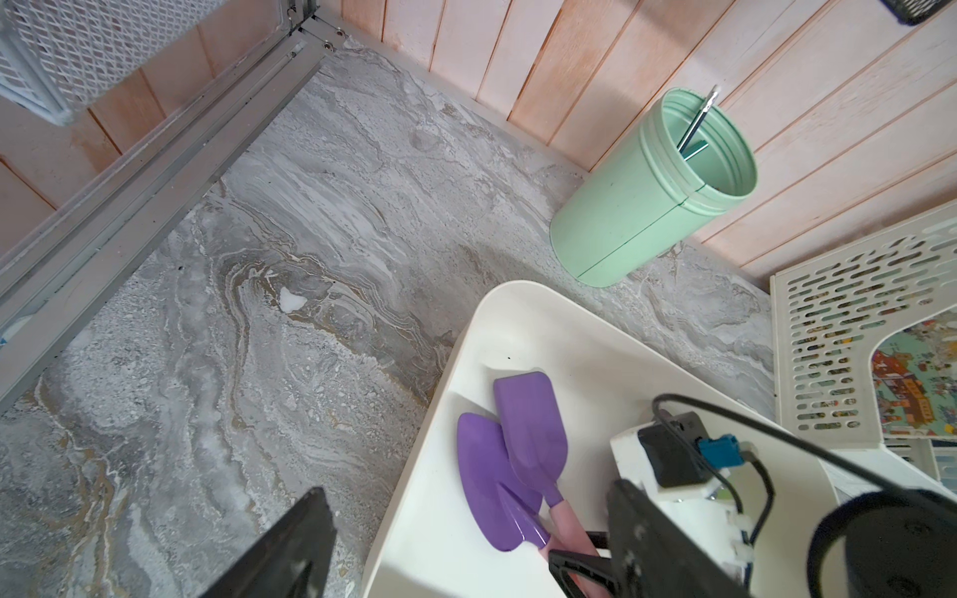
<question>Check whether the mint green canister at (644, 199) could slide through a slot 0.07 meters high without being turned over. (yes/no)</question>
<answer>No.</answer>
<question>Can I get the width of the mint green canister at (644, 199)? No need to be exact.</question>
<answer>0.09 meters.</answer>
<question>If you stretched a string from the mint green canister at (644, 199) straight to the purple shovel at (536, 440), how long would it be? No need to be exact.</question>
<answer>0.20 meters.</answer>
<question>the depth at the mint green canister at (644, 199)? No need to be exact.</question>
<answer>0.27 meters.</answer>
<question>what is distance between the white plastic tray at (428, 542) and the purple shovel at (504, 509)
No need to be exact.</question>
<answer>0.06 meters.</answer>
